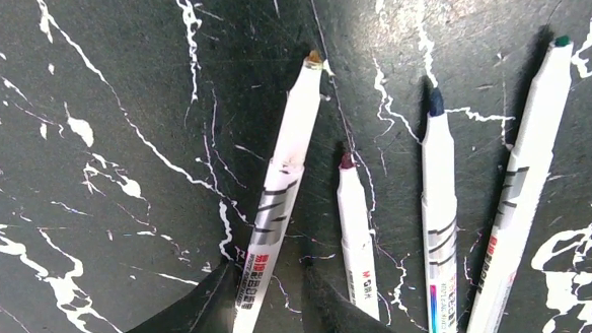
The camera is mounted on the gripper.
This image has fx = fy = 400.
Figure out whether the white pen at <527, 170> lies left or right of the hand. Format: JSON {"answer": "right"}
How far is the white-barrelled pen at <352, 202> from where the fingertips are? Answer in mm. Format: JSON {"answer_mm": 46}
